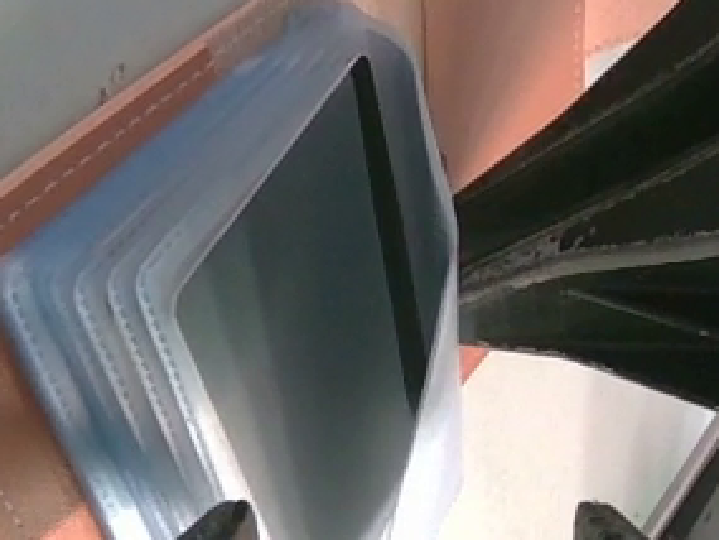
What's the camera's distance to the surface at (155, 533)?
A: 150 millimeters
B: 85 millimeters
Answer: A: 150 millimeters
Could you estimate how far the surface at (278, 367) is from the camera?
A: 277 millimeters
B: 150 millimeters
Answer: B: 150 millimeters
Quick check: how far is the surface at (629, 119) from the surface at (155, 533)?
A: 34 millimeters
B: 95 millimeters
C: 57 millimeters
D: 160 millimeters
Answer: B: 95 millimeters
Find the depth of the surface at (455, 407).
A: 202 millimeters
B: 52 millimeters
C: 103 millimeters
D: 27 millimeters
Answer: A: 202 millimeters
Estimate the camera's range to the surface at (629, 119).
A: 171 millimeters
B: 367 millimeters
C: 785 millimeters
D: 1681 millimeters
Answer: A: 171 millimeters
